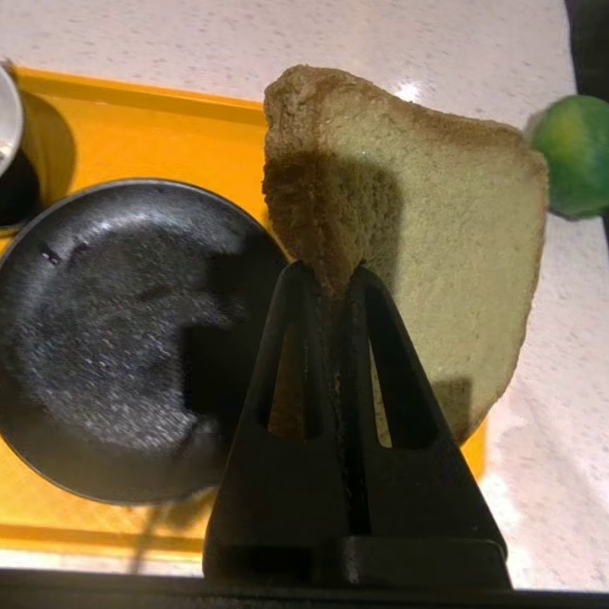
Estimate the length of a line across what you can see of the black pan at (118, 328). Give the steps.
Real span: about 18.6 cm
Endpoints: (70, 490), (164, 180)
Span in the image = sqrt((164 - 70)^2 + (490 - 180)^2) = 324 px
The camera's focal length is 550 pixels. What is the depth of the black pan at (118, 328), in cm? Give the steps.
Distance = focal length * real span / span in the image = 550 * 18.6 / 324 = 31.6 cm
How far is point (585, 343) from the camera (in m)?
0.377
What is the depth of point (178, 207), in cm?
34.0
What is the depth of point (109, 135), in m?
0.359
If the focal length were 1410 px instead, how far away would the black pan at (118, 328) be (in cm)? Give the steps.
Distance = focal length * real span / span in the image = 1410 * 18.6 / 324 = 80.9 cm
